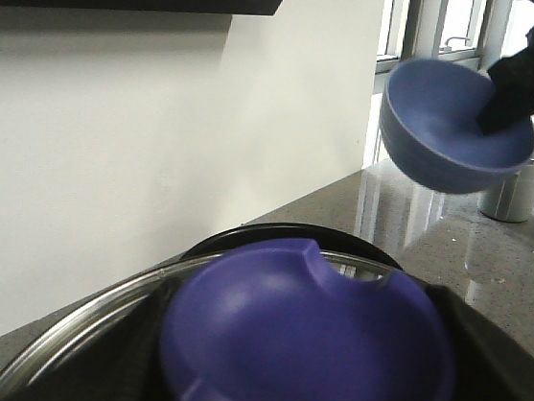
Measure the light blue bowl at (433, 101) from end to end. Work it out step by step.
True size ≈ 14.0 cm
Opposite edges: (391, 73), (503, 180)
Size in pixels = √((503 − 391)² + (180 − 73)²) = 155 px
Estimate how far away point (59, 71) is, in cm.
41.2
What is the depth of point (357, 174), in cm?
91.3
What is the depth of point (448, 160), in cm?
38.9
